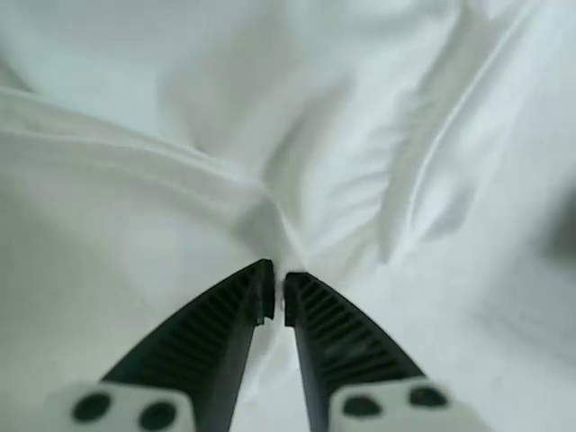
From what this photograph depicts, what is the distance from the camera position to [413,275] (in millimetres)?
150

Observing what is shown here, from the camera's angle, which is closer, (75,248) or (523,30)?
(523,30)

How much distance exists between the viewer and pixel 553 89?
0.421ft

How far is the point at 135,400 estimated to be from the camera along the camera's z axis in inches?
2.87

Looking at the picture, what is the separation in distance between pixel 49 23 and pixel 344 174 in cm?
10.2

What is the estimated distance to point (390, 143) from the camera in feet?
0.439

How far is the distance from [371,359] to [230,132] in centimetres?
8.2

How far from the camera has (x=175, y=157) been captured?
135mm

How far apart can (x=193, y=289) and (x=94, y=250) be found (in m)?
0.037

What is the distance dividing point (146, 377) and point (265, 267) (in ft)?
0.177

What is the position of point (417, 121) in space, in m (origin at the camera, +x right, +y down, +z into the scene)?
(0.039, -0.031, 0.132)

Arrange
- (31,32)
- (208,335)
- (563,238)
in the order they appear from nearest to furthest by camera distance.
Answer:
(208,335) → (31,32) → (563,238)

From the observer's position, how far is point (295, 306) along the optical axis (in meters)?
0.116

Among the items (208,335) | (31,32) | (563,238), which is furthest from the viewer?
(563,238)

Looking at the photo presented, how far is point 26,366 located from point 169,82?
12.8cm

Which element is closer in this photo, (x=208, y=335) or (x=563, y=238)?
(x=208, y=335)

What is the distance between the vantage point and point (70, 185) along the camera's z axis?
0.455 ft

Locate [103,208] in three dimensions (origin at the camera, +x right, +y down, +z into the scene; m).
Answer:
(-0.067, -0.003, 0.141)

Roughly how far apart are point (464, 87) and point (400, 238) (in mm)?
54

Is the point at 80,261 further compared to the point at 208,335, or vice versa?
the point at 80,261

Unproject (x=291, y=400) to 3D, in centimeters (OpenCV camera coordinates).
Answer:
(-0.2, 7.6, 16.8)

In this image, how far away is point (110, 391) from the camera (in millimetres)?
75

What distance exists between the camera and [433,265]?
0.148 metres
